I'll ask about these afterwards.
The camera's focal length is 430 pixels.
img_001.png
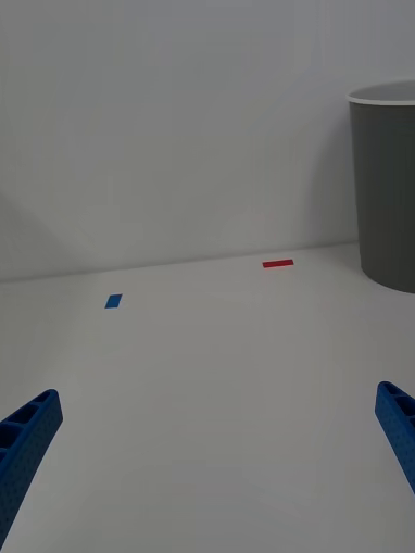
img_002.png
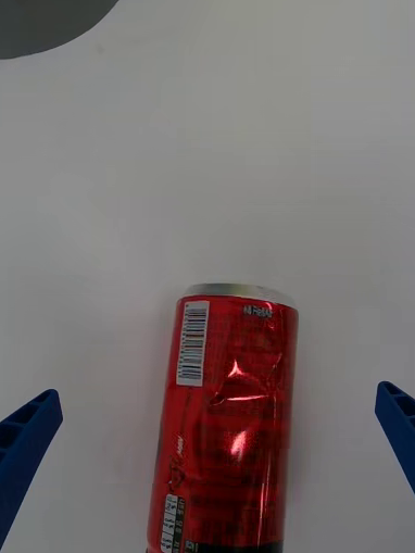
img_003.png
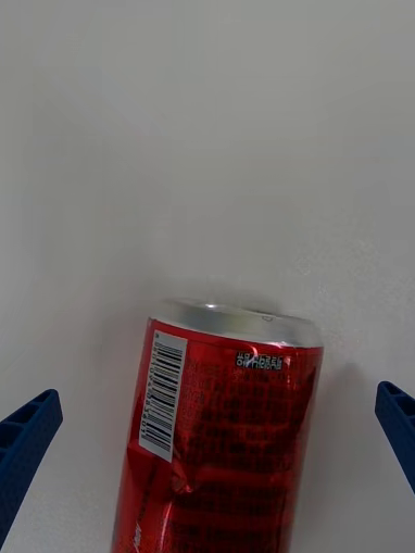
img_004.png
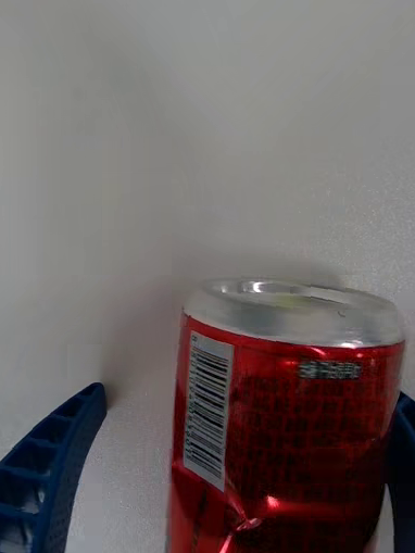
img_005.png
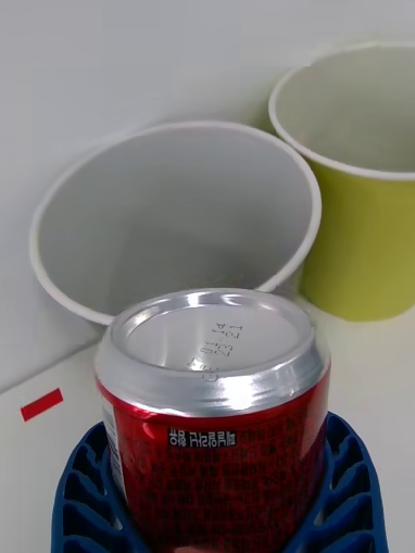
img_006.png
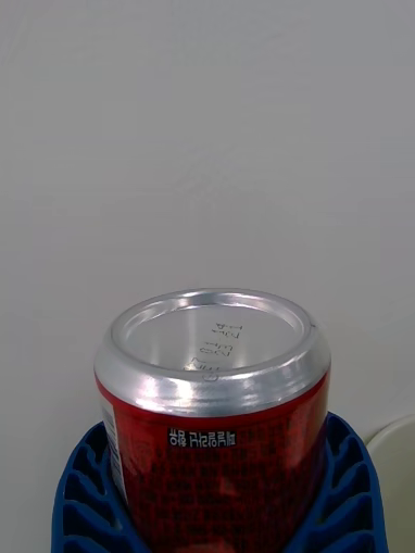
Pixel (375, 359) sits 28.5 cm from the camera.
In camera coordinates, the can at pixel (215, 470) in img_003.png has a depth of 10.7 cm.
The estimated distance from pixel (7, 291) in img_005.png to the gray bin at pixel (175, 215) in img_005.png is 17.7 cm.
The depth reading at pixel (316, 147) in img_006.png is 20.7 cm.
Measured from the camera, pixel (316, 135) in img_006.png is 20.5 cm away.
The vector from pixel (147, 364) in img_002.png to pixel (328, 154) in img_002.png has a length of 14.9 cm.
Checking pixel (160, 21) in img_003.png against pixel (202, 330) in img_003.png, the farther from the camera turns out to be pixel (160, 21) in img_003.png.
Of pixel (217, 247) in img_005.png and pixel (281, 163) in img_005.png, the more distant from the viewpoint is pixel (217, 247) in img_005.png.
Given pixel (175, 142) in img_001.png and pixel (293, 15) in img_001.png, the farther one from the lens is pixel (175, 142) in img_001.png.
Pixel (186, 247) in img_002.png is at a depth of 22.1 cm.
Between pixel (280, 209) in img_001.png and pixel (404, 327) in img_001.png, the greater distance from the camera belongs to pixel (280, 209) in img_001.png.
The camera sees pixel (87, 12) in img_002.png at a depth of 24.2 cm.
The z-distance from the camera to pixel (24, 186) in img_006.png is 16.4 cm.
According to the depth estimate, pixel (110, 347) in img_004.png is 13.6 cm from the camera.
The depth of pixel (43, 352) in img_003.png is 15.9 cm.
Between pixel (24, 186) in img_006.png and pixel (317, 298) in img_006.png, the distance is 16.2 cm.
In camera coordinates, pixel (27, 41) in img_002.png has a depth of 23.9 cm.
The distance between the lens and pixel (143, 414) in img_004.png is 13.6 cm.
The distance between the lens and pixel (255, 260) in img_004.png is 12.7 cm.
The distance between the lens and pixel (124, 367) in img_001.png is 47.7 cm.
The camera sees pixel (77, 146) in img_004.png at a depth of 13.2 cm.
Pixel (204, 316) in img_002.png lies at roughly 16.5 cm from the camera.
